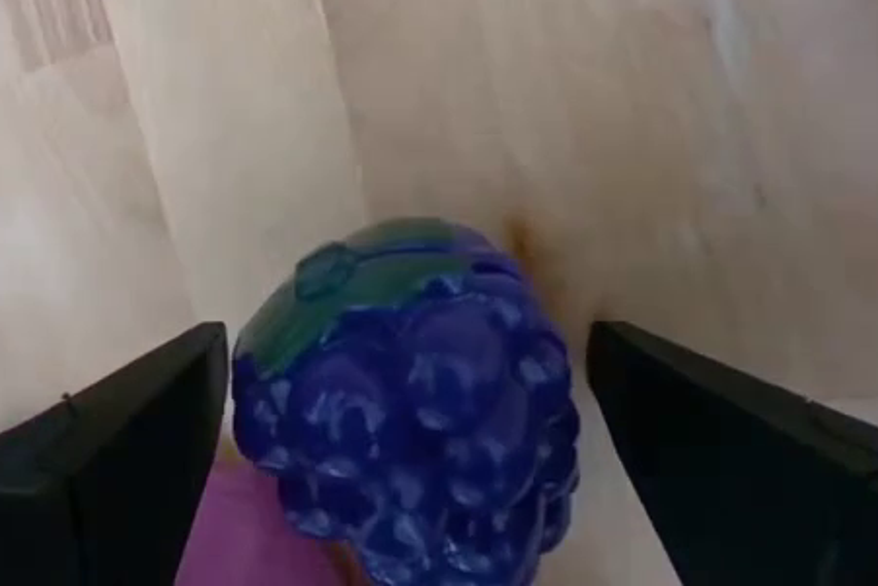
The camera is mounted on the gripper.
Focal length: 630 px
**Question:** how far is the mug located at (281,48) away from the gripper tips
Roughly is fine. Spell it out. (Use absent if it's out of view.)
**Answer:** absent

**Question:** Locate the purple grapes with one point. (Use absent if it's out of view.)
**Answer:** (405,396)

